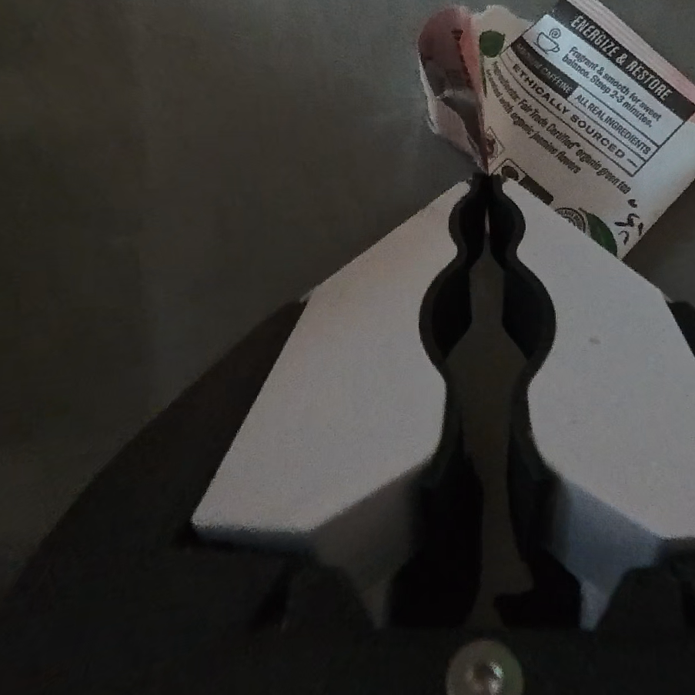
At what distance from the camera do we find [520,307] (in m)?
0.100

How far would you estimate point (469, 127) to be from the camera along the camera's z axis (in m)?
0.134

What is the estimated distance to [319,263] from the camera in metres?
0.153

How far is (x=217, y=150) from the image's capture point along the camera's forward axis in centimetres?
15.9

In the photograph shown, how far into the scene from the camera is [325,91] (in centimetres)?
15.5

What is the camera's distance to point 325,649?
0.188 ft

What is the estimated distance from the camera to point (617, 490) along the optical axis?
0.216ft

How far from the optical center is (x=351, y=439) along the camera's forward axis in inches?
3.07

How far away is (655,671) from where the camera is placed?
0.050 m
